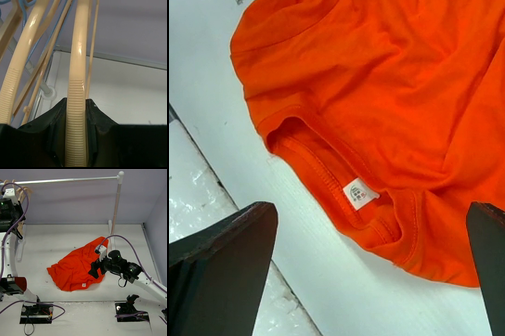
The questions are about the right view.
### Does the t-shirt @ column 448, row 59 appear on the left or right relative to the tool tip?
right

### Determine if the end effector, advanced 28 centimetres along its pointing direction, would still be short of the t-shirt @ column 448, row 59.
no

